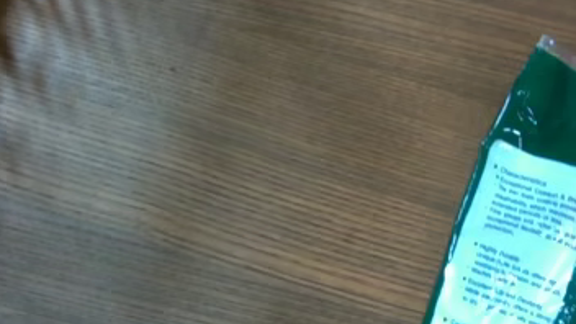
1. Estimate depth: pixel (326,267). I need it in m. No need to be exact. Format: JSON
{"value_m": 0.23}
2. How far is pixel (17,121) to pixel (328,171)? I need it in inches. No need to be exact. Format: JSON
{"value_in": 5}
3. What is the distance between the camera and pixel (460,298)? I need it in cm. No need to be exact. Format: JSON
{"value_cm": 21}
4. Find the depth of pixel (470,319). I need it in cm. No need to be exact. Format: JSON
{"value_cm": 21}
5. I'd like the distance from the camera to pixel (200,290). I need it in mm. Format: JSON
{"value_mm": 228}
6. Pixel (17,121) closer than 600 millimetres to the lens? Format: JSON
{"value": true}
